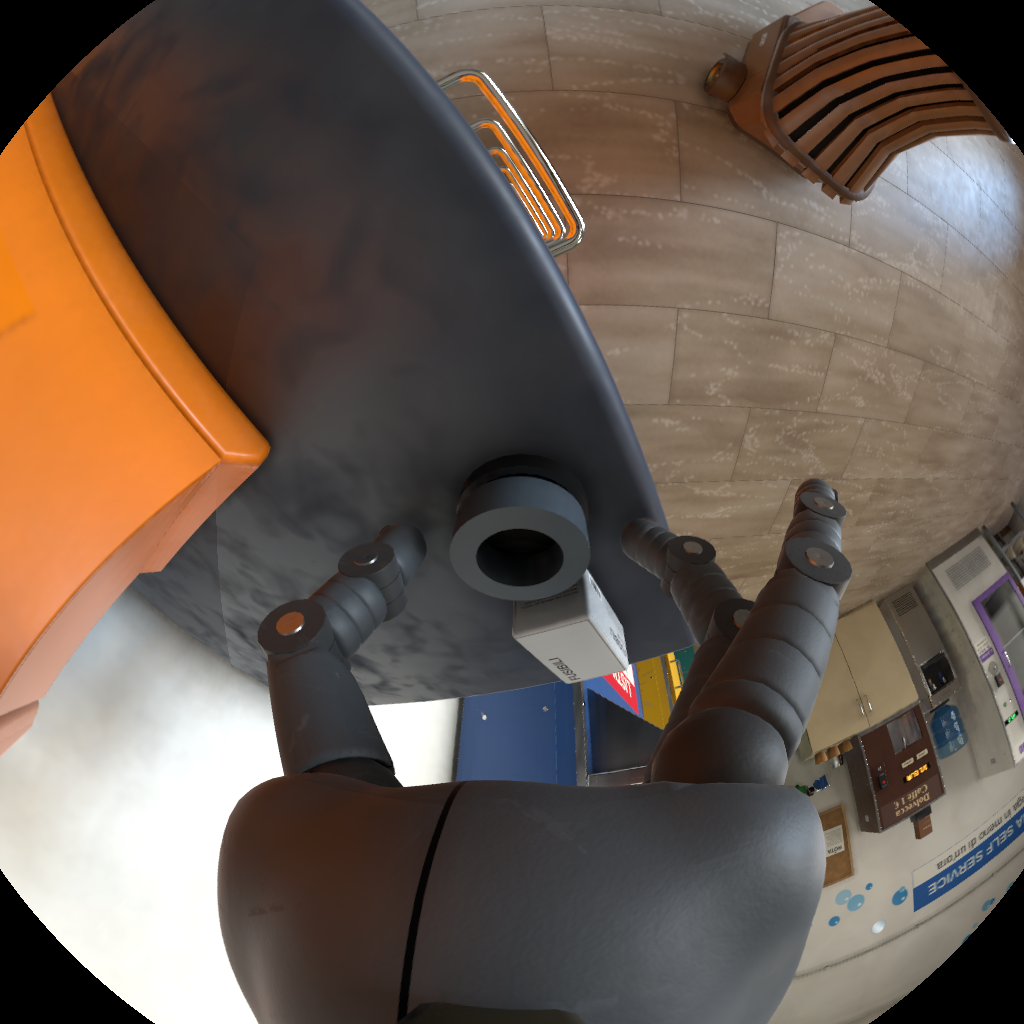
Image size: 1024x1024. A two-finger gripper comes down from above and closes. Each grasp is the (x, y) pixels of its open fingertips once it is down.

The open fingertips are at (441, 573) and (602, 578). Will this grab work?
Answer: No

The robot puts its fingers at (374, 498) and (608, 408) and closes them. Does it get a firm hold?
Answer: No

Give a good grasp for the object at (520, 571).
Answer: [[429, 517], [617, 520]]

